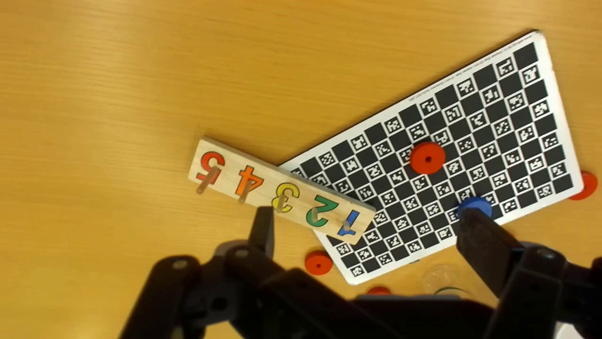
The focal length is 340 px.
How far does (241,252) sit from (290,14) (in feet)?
0.895

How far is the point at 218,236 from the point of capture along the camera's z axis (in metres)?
0.447

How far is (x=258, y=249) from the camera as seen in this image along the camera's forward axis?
0.394ft

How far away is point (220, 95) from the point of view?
1.182ft

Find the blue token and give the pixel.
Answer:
(477, 205)

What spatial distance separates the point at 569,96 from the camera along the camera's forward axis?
36.4cm

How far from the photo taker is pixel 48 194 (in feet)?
1.366

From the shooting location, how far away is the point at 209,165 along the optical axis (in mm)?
383

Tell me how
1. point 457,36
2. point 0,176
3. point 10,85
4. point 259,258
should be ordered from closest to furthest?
1. point 259,258
2. point 457,36
3. point 10,85
4. point 0,176

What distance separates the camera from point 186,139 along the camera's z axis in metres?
0.384

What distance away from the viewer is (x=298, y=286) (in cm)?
9.2

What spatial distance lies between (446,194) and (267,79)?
24.2 cm

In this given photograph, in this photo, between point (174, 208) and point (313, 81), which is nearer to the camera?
point (313, 81)

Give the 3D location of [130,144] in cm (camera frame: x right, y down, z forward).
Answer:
(-19.3, -3.0, 38.6)

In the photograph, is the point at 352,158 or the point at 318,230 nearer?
the point at 352,158

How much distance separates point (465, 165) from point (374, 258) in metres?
0.160

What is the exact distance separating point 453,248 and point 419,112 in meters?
0.209

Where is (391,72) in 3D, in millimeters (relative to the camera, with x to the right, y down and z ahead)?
(90, -101, 350)
